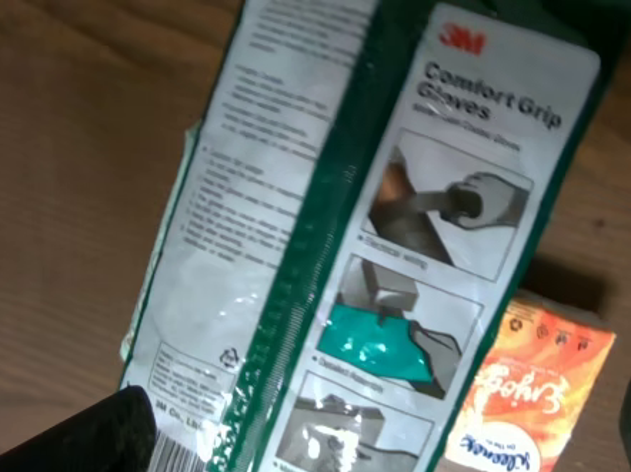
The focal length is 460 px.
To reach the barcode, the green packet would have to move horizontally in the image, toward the left.
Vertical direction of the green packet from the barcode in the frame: up
